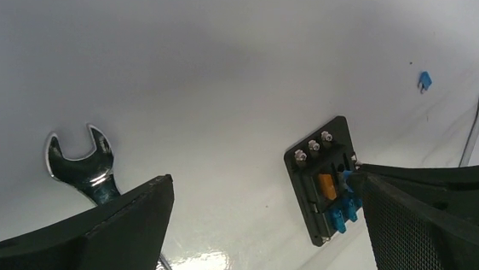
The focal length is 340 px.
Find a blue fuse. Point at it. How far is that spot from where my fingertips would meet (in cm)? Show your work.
Where the fingertips would meet: at (252, 179), depth ≈ 15.0 cm
Blue fuse: at (336, 214), depth ≈ 24.6 cm
Forward = object depth − fingertip depth = 24.6 − 15.0 = 9.6 cm
Right of the fingertips ≈ 5.7 cm
Down from the fingertips ≈ 3.8 cm
Distance = √(forward² + right² + down²) = √(9.6² + 5.7² + 3.8²) = 11.8 cm
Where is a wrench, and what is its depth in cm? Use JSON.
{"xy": [89, 173], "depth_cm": 16.0}
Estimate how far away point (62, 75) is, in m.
0.152
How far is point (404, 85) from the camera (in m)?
0.340
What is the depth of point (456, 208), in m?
0.155
